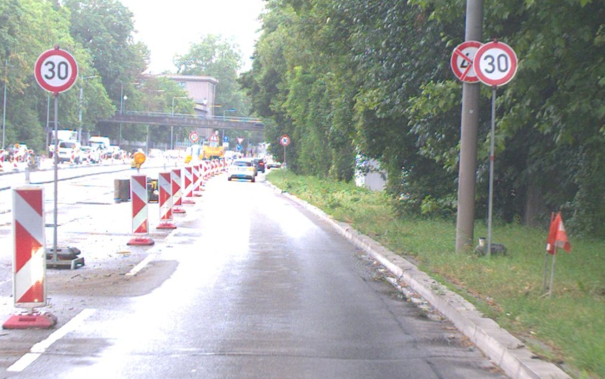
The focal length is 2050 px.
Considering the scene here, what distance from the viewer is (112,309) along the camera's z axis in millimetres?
20125

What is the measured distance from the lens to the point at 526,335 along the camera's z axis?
1656 cm

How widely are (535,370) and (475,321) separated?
462cm

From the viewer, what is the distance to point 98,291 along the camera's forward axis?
905 inches

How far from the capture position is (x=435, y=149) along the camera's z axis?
4473 cm

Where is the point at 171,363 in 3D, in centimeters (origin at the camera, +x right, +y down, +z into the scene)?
(-97, 128, 1523)

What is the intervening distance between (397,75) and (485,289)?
15991 mm

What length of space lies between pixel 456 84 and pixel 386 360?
16.0 m

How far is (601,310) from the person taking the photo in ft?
62.0

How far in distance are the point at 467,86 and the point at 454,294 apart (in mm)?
10778

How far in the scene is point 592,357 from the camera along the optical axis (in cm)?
1402

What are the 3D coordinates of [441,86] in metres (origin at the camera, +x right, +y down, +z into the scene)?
(2.14, -1.57, 31.61)

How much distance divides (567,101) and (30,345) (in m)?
22.1

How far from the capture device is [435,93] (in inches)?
1477

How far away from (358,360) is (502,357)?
1140mm

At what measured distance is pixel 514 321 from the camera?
17.6 m

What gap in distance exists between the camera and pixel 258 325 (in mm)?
18927

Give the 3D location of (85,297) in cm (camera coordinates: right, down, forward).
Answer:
(-232, 114, 2195)
